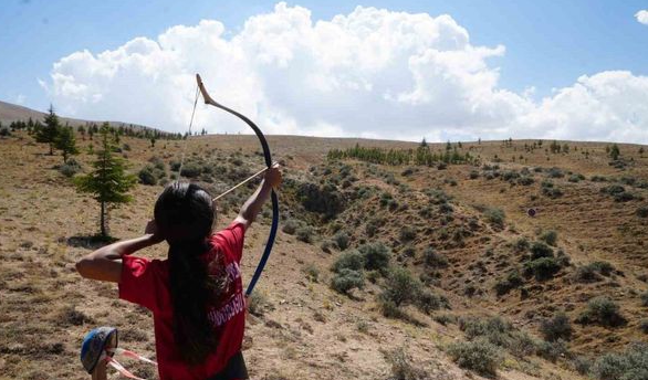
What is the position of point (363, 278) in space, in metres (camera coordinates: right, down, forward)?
(1.61, 3.66, 18.96)

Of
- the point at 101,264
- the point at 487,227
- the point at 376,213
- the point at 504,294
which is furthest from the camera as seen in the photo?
the point at 376,213

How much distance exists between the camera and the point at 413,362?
9365 mm

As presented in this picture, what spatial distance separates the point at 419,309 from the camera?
17715 mm

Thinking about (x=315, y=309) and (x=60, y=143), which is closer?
(x=315, y=309)

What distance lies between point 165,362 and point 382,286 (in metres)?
18.1

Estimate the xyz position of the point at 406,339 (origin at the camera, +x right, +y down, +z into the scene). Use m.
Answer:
(2.10, 3.83, 11.74)

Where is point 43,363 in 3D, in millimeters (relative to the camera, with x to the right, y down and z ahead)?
(-4270, 2654, 6990)

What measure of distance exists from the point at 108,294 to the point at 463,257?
20272 millimetres

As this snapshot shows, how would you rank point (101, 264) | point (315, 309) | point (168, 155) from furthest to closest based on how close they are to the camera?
point (168, 155) > point (315, 309) > point (101, 264)

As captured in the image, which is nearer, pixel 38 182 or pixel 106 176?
pixel 106 176

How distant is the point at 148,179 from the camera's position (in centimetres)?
3056

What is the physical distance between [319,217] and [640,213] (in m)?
21.7

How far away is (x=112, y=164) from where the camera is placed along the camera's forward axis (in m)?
18.1

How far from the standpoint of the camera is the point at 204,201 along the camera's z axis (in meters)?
2.01

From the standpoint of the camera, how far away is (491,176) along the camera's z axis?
4174 cm

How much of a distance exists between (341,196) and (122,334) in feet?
101

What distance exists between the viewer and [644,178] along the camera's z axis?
1573 inches

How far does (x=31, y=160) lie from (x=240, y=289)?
35.2 metres

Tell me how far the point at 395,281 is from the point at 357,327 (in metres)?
5.69

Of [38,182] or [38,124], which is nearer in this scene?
[38,182]

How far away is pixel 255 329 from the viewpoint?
998 cm

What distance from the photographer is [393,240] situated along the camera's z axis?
30142mm
